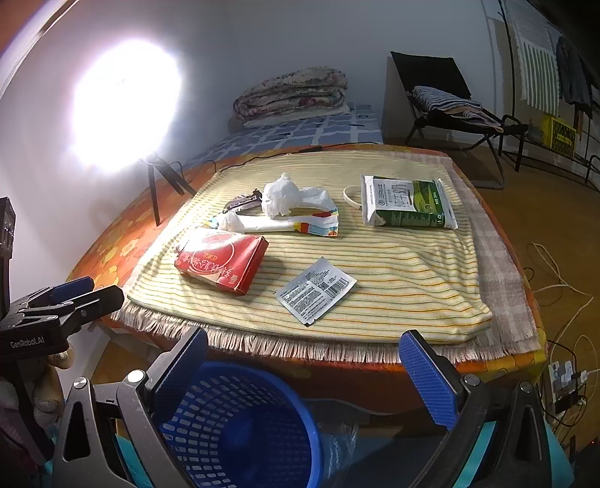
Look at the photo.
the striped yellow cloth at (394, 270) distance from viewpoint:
0.26 meters
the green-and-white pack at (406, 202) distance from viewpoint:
0.31 meters
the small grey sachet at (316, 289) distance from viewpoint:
0.26 meters
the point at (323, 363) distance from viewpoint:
0.21 meters
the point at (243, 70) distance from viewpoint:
1.20 meters
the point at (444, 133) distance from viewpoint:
1.44 meters
